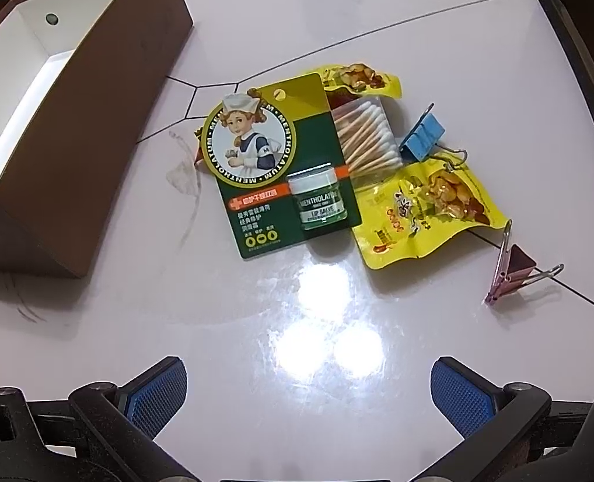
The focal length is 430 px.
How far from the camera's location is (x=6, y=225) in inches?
9.86

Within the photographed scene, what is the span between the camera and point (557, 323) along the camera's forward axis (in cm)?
25.4

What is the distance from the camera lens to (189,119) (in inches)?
15.58

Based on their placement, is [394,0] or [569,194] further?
[394,0]

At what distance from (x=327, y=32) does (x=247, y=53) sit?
8.7cm

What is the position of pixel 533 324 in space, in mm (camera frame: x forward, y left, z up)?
(257, -157, -55)

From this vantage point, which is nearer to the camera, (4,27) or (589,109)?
(589,109)

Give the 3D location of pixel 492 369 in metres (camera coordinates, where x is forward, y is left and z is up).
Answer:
(0.249, -0.124, -0.081)

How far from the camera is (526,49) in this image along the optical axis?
0.379 metres

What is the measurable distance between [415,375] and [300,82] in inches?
8.11

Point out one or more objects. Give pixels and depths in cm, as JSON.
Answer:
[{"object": "brown box", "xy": [119, 47], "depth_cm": 34.0}, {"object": "blue binder clip", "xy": [422, 137], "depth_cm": 31.6}, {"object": "green lip-balm card", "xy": [271, 158], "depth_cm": 30.0}, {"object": "pink binder clip", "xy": [516, 271], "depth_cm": 23.6}]

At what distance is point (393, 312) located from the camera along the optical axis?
0.279 metres

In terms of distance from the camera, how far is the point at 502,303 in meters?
0.268

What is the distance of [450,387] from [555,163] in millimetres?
279

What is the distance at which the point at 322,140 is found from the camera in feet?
0.975

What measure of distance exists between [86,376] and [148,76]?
286 mm

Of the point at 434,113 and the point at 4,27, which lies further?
the point at 4,27

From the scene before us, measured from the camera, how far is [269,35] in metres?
0.443
